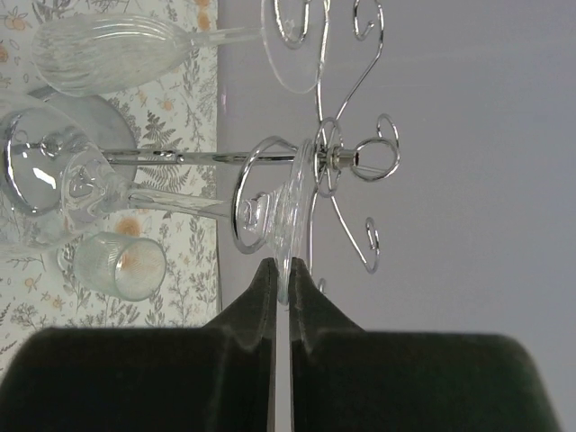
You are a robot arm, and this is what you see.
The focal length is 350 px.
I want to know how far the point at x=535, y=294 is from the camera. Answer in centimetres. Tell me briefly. Roughly 42.6 centimeters from the viewpoint.
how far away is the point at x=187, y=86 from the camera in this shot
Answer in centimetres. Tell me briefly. It's 54.5 centimeters away.
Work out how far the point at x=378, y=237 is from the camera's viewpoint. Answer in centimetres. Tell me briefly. Close to 51.6 centimeters.
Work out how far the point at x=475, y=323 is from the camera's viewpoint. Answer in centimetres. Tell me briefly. 46.4 centimeters.
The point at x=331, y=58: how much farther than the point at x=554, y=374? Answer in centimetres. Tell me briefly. I'd say 8.8 centimeters.
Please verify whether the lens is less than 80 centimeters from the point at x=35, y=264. Yes.
